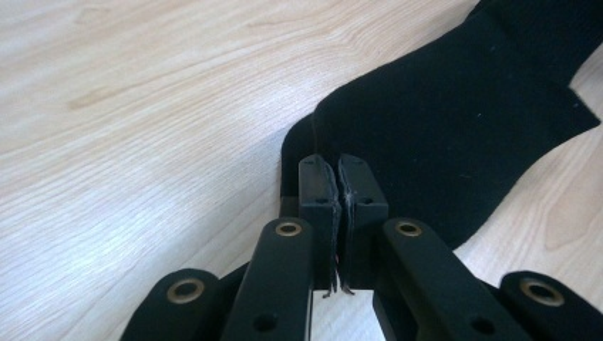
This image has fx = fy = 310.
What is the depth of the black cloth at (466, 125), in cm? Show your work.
Physical span ≈ 10.2 cm
Edges: (405, 57), (515, 180)
Span in the image = √((515 - 405)² + (180 - 57)²) = 165 px
Distance from the camera = focal length · physical span / span in the image = 310 · 10.2 / 165 = 19.2 cm
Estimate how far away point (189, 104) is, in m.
0.17
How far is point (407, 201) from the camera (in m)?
0.15
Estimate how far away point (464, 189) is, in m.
0.16
